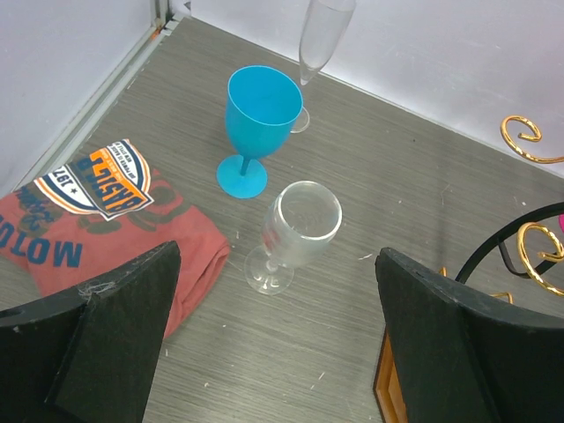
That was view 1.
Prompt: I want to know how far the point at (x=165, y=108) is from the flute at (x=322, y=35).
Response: 25.7 cm

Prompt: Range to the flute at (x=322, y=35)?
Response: 42.3 cm

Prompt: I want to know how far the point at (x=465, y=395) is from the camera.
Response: 7.8 cm

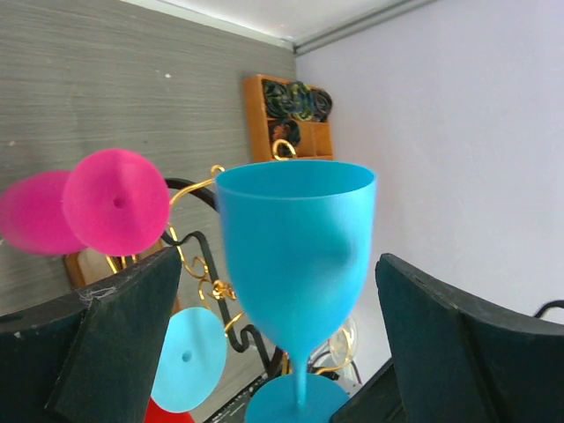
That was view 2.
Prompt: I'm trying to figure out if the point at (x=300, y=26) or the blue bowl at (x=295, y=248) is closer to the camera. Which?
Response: The blue bowl at (x=295, y=248)

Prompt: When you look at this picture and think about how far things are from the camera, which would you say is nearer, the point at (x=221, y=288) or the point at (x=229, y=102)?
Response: The point at (x=221, y=288)

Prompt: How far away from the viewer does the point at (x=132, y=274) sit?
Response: 10.5 cm

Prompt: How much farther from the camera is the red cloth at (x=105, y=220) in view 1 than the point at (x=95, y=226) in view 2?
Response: 16.1 cm

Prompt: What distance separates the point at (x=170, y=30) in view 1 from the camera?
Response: 61.3 cm

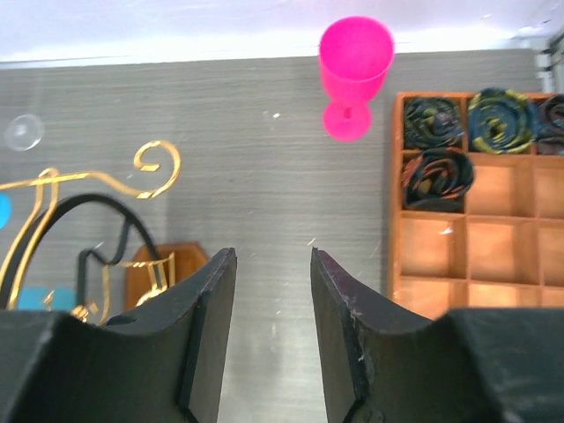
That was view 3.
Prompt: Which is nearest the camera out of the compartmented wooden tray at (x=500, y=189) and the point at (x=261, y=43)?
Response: The compartmented wooden tray at (x=500, y=189)

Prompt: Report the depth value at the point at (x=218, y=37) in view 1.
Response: 62.6 cm

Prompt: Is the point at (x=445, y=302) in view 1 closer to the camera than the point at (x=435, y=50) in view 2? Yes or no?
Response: Yes

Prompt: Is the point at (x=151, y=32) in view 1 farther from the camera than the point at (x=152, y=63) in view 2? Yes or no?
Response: Yes

